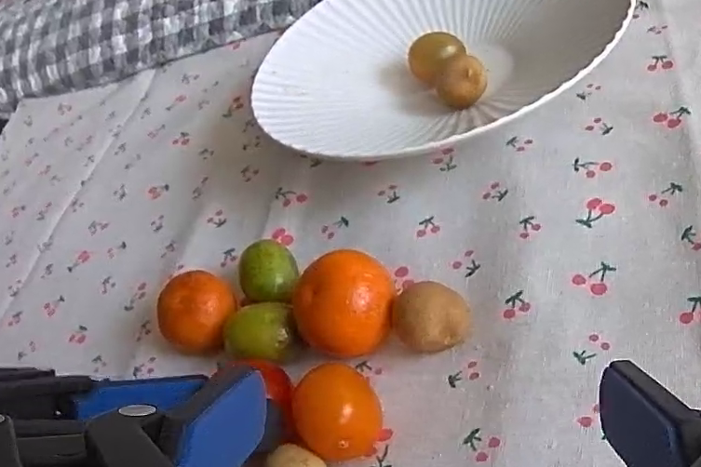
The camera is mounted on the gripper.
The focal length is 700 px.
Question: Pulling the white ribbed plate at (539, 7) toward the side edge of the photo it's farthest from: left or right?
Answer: left

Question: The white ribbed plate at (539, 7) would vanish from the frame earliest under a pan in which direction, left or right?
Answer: left

